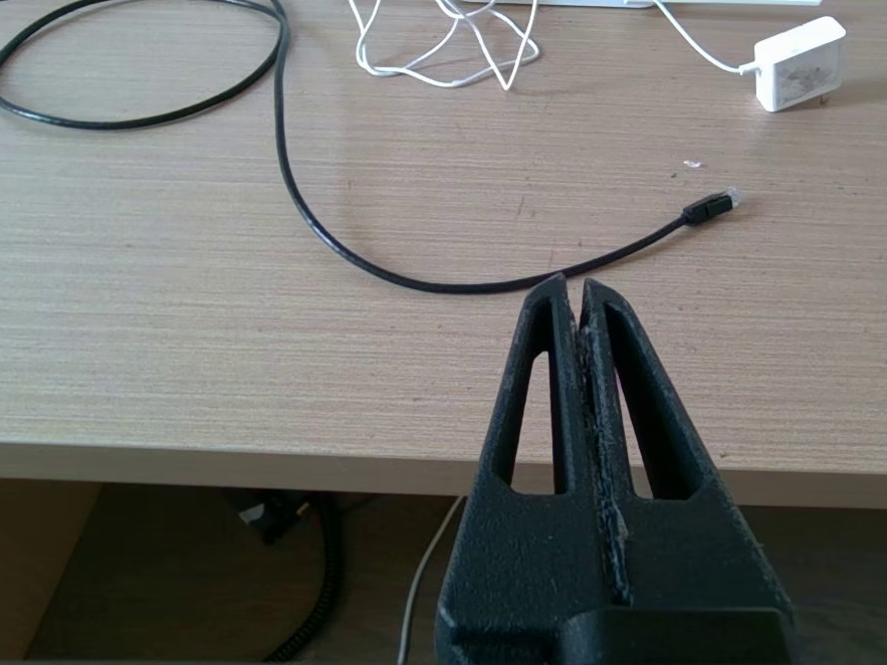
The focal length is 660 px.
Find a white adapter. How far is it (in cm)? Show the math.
Location: (801, 54)
Edges: (788, 30), (813, 97)
Size in pixels = sqrt((813 - 788)^2 + (97 - 30)^2) = 72 px
True size: about 5.6 cm
Depth = focal length * true size / size in pixels = 660 * 5.6 / 72 = 51.3 cm
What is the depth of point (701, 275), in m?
0.402
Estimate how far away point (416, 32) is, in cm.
57.3
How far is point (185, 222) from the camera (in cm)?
42.7
